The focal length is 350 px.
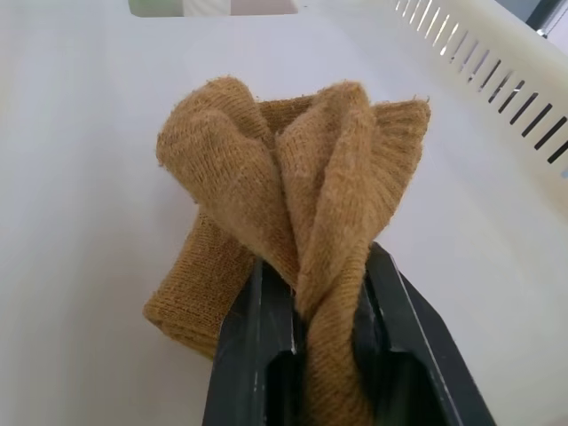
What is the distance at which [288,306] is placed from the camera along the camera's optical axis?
62 mm

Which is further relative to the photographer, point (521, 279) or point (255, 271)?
point (521, 279)

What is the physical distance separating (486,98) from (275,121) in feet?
0.51

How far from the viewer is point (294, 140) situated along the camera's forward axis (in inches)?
2.85

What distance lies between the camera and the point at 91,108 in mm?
157

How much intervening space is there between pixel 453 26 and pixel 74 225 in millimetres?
224

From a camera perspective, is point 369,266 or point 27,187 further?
point 27,187

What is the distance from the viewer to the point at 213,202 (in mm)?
71

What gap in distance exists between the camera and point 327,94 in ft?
0.28

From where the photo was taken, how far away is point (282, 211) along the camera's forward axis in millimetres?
67

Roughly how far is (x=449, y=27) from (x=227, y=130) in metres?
0.20

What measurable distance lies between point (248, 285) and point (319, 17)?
0.23 metres

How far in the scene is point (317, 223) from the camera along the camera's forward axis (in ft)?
0.20

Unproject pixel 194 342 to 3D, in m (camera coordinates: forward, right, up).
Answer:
(0.087, -0.021, -0.032)

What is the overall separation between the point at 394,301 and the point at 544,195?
0.15 meters

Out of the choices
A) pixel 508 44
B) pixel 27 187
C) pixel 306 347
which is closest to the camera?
pixel 306 347

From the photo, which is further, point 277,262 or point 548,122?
point 548,122

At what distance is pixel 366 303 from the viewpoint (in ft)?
0.20

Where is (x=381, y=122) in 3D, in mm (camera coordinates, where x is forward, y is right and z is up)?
(81, 24, 21)

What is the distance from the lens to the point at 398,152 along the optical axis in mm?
76

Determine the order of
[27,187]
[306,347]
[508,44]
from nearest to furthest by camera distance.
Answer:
[306,347]
[27,187]
[508,44]

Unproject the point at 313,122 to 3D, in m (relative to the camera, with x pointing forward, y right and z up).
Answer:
(0.077, 0.008, 0.020)
